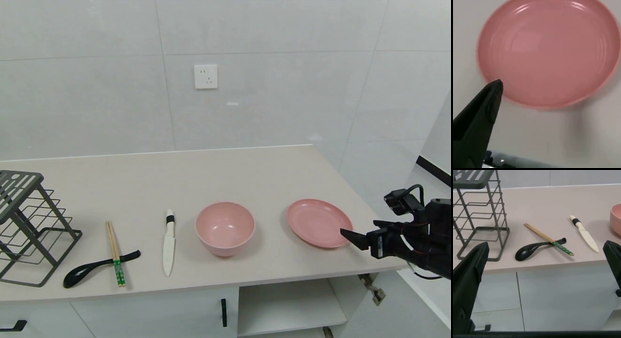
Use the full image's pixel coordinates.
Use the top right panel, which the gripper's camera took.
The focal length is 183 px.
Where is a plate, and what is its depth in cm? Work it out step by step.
Position in the image: (548, 45)
Endpoints: (477, 49), (620, 49)
Span in pixels = 620 - 477 = 143 px
True span ≈ 16.5 cm
Distance from the camera = focal length × true span / span in pixels = 183 × 16.5 / 143 = 21.1 cm
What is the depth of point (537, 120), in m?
0.195
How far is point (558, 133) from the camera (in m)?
0.189
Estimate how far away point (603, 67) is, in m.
0.200
